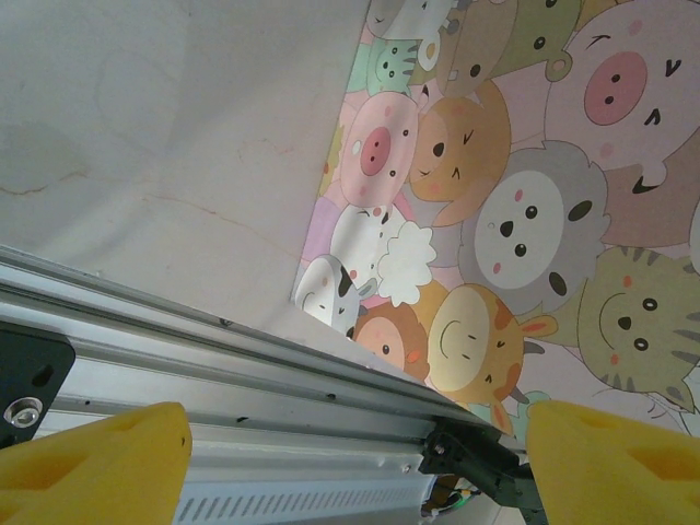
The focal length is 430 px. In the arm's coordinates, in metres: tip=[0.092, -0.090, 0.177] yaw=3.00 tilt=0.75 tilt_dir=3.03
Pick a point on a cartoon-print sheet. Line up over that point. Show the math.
Cartoon-print sheet: at (525, 198)
Where the gripper would land: (120, 232)
Error right in the image ≈ 0.124 m
Error up in the image ≈ 0.020 m
Image right, in the arm's axes = (cos(yaw), sin(yaw)) = (cos(3.00), sin(3.00)) = (-0.990, 0.141)
Image up, in the arm's axes = (-sin(yaw), cos(yaw)) = (-0.141, -0.990)
Move = error right × image right + error up × image up = 0.124 × (-0.990, 0.141) + 0.020 × (-0.141, -0.990) = (-0.126, -0.002) m
Target = tip + move = (0.092, -0.090) + (-0.126, -0.002) = (-0.034, -0.092) m
Length of the move = √((-0.126)² + (-0.002)²) = 0.126 m
Lined up before moving (within 0.02 m)? 0.126 ≥ 0.02, so no
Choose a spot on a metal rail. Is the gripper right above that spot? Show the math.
Metal rail: at (219, 362)
Where the gripper would land: (120, 232)
Error right in the image ≈ 0.038 m
Error up in the image ≈ -0.100 m
Image right, in the arm's axes = (cos(yaw), sin(yaw)) = (cos(3.00), sin(3.00)) = (-0.990, 0.141)
Image up, in the arm's axes = (-sin(yaw), cos(yaw)) = (-0.141, -0.990)
Move = error right × image right + error up × image up = 0.038 × (-0.990, 0.141) + (-0.100) × (-0.141, -0.990) = (-0.024, 0.104) m
Target = tip + move = (0.092, -0.090) + (-0.024, 0.104) = (0.068, 0.014) m
Length of the move = √((-0.024)² + 0.104²) = 0.107 m
Lined up (within 0.02 m)? 0.107 ≥ 0.02, so no
